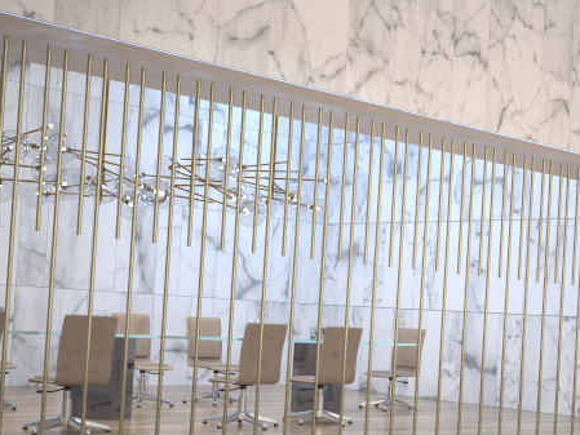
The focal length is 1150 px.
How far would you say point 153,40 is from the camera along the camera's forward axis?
21.0ft

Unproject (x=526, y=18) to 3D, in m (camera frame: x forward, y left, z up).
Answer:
(8.51, -1.76, 1.49)

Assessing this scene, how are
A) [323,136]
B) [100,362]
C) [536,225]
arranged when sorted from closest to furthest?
1. [100,362]
2. [536,225]
3. [323,136]

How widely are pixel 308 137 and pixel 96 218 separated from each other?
37.5ft

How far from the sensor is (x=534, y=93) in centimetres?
856

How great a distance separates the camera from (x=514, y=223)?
15.0 metres

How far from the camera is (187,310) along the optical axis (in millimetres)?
16214

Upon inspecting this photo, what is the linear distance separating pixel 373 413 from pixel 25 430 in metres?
4.53

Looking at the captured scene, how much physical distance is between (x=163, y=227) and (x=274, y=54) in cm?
928

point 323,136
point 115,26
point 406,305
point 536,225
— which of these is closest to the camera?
point 115,26

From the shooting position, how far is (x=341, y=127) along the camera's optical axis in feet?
28.0

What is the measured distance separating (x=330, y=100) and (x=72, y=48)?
1732 mm

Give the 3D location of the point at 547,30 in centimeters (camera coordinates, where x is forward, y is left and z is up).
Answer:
(868, -196, 143)

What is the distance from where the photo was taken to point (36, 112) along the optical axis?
1485 centimetres

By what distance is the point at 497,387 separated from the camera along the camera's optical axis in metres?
14.9

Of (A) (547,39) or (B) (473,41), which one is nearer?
(B) (473,41)

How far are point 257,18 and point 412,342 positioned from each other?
707 cm

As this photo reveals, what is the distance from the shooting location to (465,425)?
39.6 feet

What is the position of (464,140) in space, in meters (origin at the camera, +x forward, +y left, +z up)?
(8.71, -1.33, 0.59)

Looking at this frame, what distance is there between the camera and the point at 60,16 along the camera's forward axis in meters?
6.04

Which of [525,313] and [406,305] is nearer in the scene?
[525,313]

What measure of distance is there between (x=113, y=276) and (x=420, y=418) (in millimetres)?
4944

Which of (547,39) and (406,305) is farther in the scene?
(406,305)
